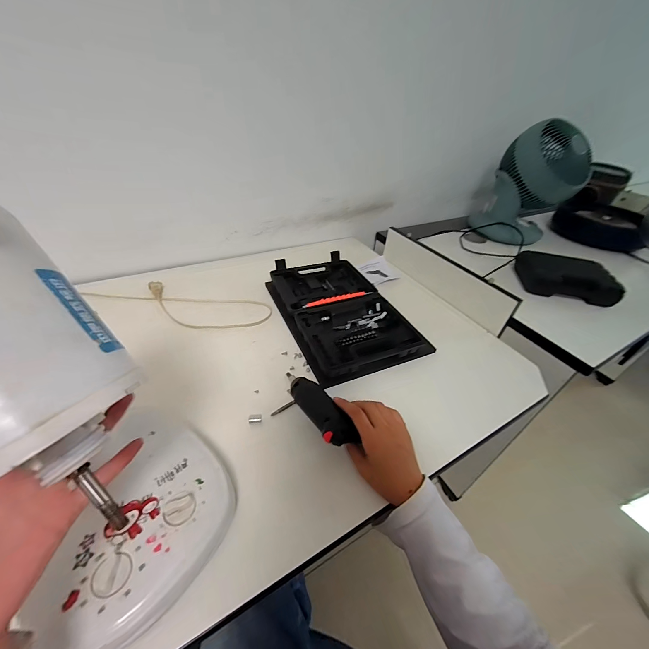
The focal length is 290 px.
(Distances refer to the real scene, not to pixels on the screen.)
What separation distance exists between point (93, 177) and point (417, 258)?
704 mm

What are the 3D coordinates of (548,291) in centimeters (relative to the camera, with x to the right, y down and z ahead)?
(58.4, -8.7, 76.0)

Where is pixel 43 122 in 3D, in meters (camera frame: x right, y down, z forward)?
(-0.462, -0.332, 0.479)

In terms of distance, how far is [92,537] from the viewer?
277mm

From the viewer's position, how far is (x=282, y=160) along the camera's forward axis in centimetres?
79.0

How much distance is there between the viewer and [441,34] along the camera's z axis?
3.711ft

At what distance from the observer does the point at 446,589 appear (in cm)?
31.3

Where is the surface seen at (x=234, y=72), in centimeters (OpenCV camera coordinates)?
(-22.7, -63.2, 73.1)

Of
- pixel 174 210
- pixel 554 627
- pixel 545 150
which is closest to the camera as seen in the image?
pixel 174 210

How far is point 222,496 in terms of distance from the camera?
317 mm

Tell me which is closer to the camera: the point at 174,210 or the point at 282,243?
the point at 174,210

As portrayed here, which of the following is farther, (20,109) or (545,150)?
(545,150)

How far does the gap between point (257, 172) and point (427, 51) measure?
1009mm

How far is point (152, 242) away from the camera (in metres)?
0.65

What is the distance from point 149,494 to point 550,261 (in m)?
1.01

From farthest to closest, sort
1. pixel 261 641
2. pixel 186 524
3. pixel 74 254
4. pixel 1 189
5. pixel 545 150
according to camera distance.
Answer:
pixel 545 150 → pixel 74 254 → pixel 1 189 → pixel 261 641 → pixel 186 524

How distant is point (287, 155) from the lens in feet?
2.62

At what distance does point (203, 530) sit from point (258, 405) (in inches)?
7.02

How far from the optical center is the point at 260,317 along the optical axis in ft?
2.00

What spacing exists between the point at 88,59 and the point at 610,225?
1.54m

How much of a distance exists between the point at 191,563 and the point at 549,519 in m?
1.50

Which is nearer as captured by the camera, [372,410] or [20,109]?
[372,410]

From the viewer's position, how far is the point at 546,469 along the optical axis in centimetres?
119.4
